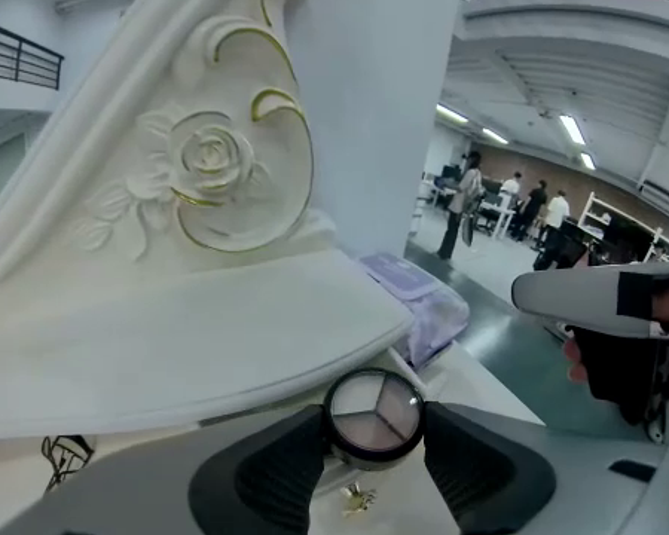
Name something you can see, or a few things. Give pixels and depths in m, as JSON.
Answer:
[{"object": "round eyeshadow compact", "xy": [373, 412], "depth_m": 0.087}]

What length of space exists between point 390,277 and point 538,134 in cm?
519.4

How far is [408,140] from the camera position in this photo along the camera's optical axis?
270 millimetres

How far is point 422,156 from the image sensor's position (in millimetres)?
294

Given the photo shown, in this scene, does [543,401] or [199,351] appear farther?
[543,401]

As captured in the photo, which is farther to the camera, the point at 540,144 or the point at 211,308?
the point at 540,144

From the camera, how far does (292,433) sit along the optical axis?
0.067m

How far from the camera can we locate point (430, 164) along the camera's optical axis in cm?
397.4

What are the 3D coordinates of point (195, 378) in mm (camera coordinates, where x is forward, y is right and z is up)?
(107, -78, -57)

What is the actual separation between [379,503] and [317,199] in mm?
286

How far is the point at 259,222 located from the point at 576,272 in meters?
0.225

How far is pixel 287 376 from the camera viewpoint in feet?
0.374

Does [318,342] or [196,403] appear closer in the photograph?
[196,403]

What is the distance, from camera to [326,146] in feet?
0.752

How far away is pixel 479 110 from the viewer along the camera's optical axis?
3226 mm

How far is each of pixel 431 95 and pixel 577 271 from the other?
0.978 feet

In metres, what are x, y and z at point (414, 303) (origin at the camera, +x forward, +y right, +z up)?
(0.199, 0.074, -0.034)

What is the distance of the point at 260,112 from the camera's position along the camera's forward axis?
6.27 inches
